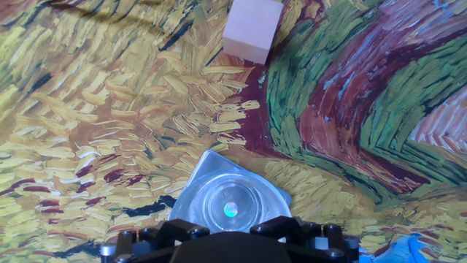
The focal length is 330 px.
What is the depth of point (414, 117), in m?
0.44
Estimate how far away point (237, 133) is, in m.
0.44
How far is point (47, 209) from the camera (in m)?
0.43
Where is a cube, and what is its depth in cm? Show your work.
Position in the image: (255, 14)
Edges: (228, 20), (274, 34)
Span in pixels = √((274 − 228)² + (34 − 20)²) = 48 px
Physical span ≈ 5.7 cm
Distance = focal length × physical span / span in pixels = 330 × 5.7 / 48 = 39.2 cm
